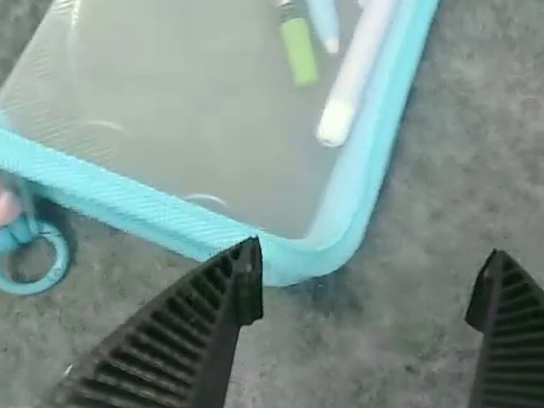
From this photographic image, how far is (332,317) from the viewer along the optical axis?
0.189 meters

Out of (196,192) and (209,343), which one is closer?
(209,343)

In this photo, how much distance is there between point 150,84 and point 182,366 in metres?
0.129

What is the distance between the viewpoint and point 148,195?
170mm

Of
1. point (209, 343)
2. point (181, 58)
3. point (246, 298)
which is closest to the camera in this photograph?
point (209, 343)

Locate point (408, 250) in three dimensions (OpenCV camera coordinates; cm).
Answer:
(5.1, 1.7, 19.9)

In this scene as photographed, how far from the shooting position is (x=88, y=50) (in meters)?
0.193

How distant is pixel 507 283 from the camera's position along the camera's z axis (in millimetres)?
114

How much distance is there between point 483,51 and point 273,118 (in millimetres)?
99

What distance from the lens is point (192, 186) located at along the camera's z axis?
0.623 ft

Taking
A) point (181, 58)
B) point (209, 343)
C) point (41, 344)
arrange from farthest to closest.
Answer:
point (181, 58)
point (41, 344)
point (209, 343)

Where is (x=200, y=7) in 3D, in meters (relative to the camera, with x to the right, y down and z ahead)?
(-0.027, -0.075, 0.203)

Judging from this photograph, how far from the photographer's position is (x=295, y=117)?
0.201m

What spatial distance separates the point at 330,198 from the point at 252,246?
2.77 inches

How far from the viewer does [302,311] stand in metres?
0.188

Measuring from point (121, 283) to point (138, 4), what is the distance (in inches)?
4.02

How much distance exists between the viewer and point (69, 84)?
0.190m

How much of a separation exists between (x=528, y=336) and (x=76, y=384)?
7.7cm

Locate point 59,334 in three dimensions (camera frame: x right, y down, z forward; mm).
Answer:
(-66, 40, 175)

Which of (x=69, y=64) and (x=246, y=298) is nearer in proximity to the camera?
(x=246, y=298)

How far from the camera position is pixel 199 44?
20.0 centimetres

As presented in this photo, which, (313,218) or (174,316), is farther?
(313,218)

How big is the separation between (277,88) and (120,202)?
74mm
